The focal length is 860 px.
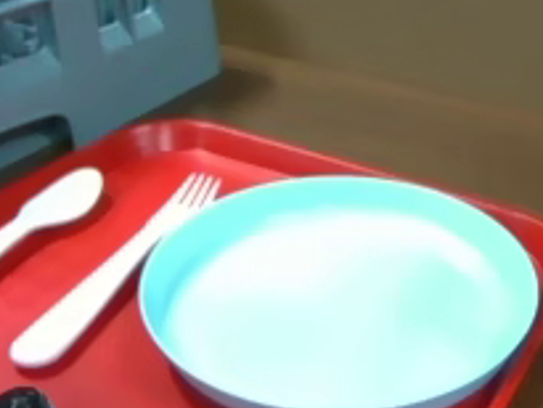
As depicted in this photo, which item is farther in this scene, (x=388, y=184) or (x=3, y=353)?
(x=388, y=184)

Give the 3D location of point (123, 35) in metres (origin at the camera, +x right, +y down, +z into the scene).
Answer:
(-0.094, -0.111, 0.591)

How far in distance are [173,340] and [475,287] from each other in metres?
0.143

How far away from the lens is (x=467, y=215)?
1.486 feet

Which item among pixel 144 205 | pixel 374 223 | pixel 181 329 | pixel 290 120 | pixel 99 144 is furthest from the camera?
pixel 290 120

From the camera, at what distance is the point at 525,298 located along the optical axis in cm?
39.5

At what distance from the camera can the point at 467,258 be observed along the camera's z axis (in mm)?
438

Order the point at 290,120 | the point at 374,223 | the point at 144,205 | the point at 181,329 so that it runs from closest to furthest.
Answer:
the point at 181,329 → the point at 374,223 → the point at 144,205 → the point at 290,120

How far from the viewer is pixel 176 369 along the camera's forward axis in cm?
38.9

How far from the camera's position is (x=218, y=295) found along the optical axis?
42.9 cm

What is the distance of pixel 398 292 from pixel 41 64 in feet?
0.852

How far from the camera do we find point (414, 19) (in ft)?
2.076

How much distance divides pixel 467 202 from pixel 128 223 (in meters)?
0.183

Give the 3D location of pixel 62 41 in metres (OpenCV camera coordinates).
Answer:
(-0.122, -0.099, 0.548)

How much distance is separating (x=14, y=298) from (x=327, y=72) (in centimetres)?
32.4

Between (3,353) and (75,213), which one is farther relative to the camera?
(75,213)

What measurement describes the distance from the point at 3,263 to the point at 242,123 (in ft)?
0.652

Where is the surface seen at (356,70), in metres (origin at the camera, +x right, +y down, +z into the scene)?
(0.067, -0.106, 0.683)

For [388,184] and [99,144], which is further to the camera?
[99,144]

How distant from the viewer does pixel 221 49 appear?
731 millimetres

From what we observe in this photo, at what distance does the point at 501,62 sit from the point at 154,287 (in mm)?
322

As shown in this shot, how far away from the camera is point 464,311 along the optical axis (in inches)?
16.03

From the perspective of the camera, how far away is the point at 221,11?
2.396 feet
